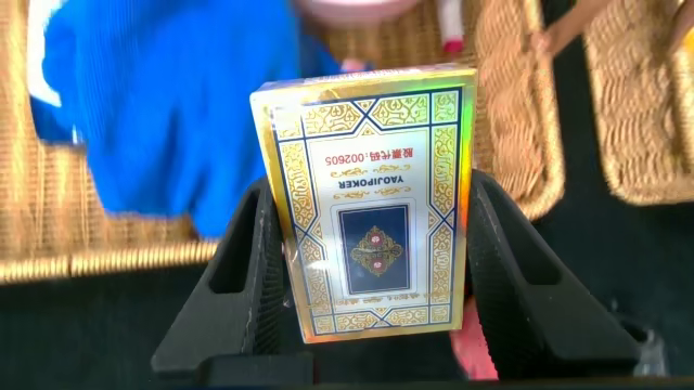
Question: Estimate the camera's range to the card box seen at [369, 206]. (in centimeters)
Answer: 10.1 cm

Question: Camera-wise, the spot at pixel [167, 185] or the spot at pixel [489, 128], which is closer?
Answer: The spot at pixel [167, 185]

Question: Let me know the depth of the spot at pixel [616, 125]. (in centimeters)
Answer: 24.7 cm

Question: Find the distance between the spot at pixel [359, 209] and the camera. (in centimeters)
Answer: 10.2 cm

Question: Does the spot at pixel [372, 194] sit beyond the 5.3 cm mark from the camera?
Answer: Yes

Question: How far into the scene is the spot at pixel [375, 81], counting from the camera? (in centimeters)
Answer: 8.6 cm

